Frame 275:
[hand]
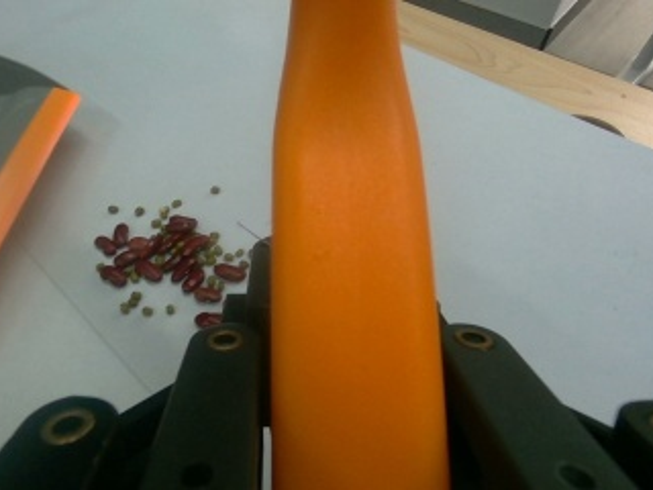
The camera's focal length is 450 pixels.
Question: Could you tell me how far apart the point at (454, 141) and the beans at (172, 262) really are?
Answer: About 18.7cm.

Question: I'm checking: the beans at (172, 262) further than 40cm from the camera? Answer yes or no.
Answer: No

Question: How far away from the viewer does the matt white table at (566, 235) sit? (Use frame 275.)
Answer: Approximately 24.7cm.

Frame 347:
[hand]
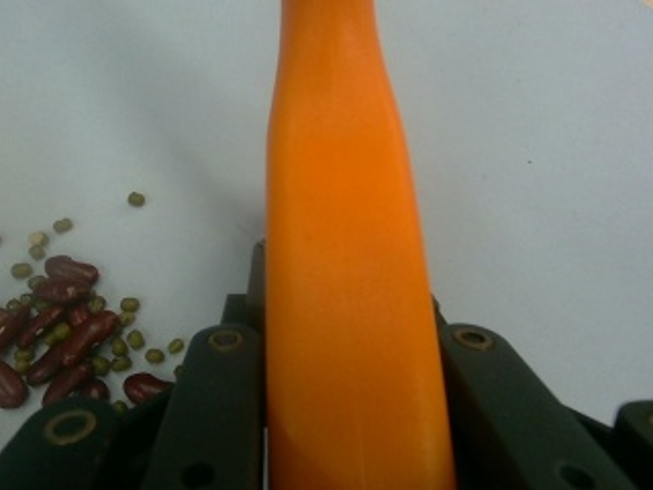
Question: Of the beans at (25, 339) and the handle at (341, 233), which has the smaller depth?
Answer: Looks like the handle.

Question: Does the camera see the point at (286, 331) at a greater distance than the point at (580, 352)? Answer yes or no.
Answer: No

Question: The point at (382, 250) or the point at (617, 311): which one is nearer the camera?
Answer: The point at (382, 250) sits closer.

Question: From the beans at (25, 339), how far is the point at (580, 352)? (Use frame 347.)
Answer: Somewhere around 15.8cm.

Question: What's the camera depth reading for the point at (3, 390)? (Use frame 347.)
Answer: Maybe 10.7cm.

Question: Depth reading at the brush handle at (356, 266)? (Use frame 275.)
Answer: Depth: 7.1cm.

